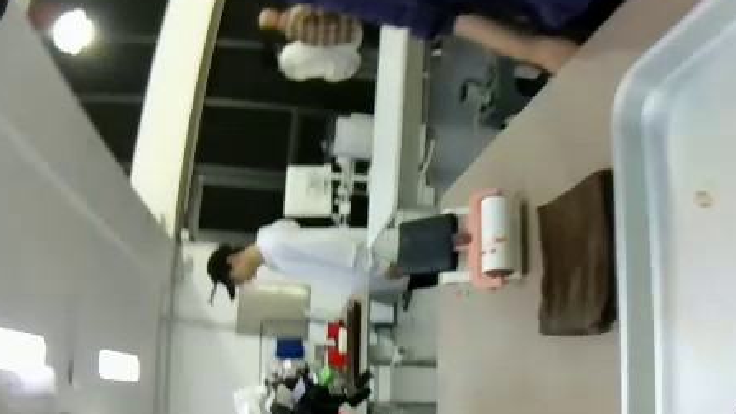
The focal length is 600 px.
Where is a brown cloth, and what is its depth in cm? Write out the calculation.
Position in the image: (578, 289)
Edge pixels: (575, 187), (577, 336)
Span in the image = √((577 - 575)² + (336 - 187)²) = 149 px
Real span ≈ 16.2 cm
Depth = focal length · real span / span in the image = 600 · 16.2 / 149 = 65.2 cm
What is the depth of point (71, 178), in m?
3.168
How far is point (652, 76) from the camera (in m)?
0.501
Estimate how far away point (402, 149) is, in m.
2.030
